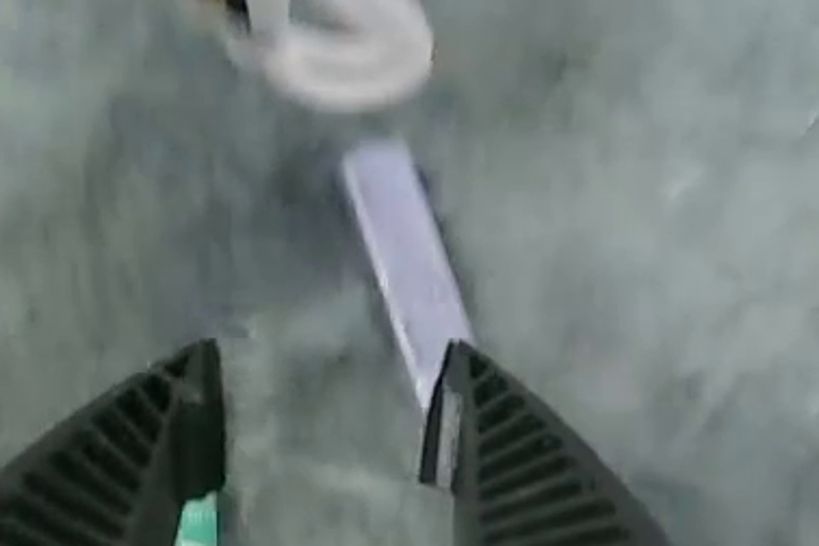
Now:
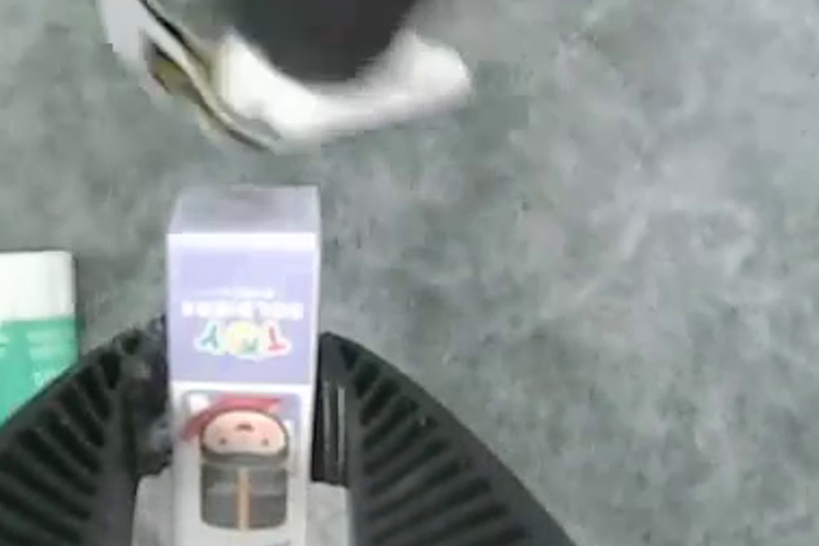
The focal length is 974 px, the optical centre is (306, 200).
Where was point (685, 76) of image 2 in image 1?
[755, 244]
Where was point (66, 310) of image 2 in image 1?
hidden
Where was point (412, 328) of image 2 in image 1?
hidden
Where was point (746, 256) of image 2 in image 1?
out of view
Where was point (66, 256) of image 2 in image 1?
hidden
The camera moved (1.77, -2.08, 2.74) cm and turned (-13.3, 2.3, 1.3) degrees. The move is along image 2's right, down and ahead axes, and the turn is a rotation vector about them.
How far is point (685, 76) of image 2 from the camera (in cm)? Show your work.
Same point in image 1: (755, 244)
Lens distortion: small
With the camera's turn undone = (755, 244) rotated by (13.3, -2.3, -1.3) degrees = (714, 7)
Disparity in y = 7 - 76 = -69 px
Pixels from centre = 7 - 200 = -193 px
Depth = (focal length × move down - pixels from centre × move ahead) / disparity = (974 × (-2.08) - (-193) × 2.74) / (-69) = (-2025.92 - (-528.82)) / (-69) = -1497.1 / (-69) = 21.7 cm
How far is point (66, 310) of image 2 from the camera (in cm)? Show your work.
Same point in image 1: hidden, so can't triangulate
Depth by eye ≈ 18.4 cm
